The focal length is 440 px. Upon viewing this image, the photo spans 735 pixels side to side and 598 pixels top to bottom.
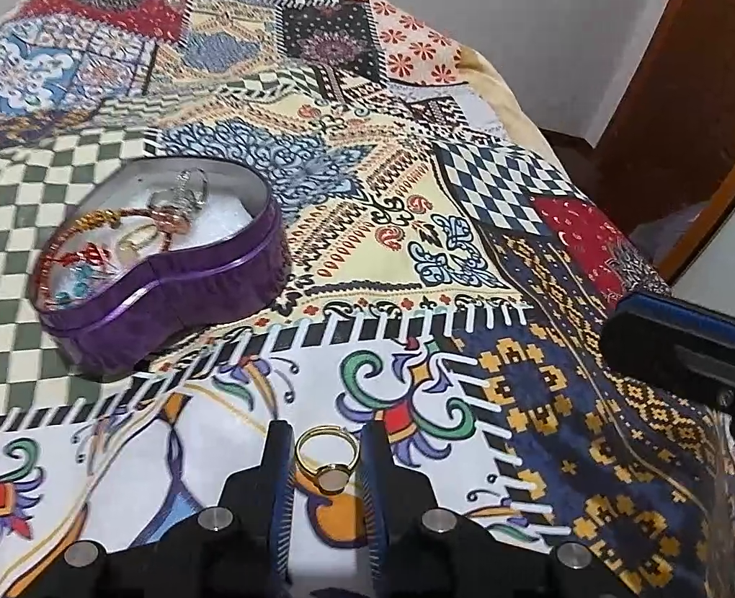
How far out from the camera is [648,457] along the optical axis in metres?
0.147

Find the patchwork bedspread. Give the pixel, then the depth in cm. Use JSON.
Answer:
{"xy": [473, 235], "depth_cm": 23.0}

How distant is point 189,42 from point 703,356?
61.0cm

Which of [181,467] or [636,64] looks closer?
[181,467]

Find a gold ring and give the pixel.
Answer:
(323, 469)

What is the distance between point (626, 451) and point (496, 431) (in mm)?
64

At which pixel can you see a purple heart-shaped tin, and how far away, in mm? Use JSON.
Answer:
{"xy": [160, 286], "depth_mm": 134}

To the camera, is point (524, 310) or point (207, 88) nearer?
point (524, 310)

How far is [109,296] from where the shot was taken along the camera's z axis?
0.409 feet

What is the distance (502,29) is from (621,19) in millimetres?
658

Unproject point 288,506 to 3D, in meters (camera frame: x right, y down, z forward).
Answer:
(-0.017, 0.045, 0.088)

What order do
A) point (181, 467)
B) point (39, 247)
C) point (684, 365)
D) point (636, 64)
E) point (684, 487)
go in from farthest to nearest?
point (636, 64)
point (39, 247)
point (684, 487)
point (181, 467)
point (684, 365)

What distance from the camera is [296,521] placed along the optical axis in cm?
10.6

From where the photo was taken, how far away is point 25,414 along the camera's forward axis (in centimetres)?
12.5

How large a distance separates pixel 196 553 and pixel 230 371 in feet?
0.241

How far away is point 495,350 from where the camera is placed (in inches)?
6.59

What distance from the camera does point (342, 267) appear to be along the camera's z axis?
172mm

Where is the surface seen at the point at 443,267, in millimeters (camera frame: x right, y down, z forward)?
(34, -14, 196)

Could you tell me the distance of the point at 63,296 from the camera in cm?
13.2

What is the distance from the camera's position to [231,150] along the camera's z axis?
24.4 cm
